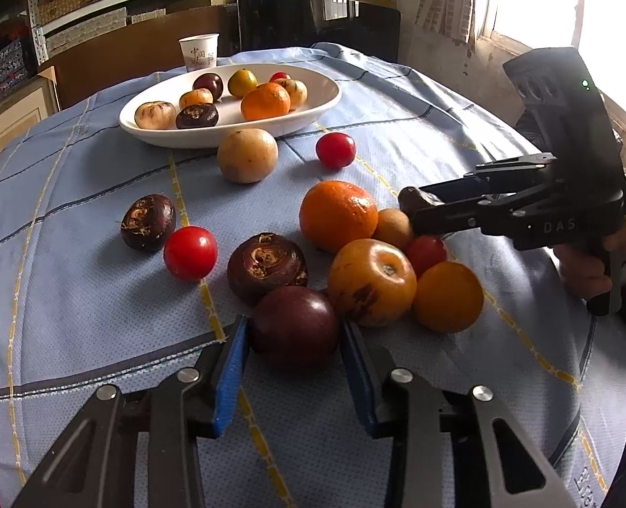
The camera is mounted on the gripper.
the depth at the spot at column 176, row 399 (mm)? 62
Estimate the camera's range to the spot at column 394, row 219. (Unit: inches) 6.4
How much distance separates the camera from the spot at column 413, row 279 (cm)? 12.8
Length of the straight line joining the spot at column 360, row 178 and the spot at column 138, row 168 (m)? 0.201
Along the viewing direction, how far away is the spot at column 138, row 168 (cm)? 21.2
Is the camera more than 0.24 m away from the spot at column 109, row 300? No
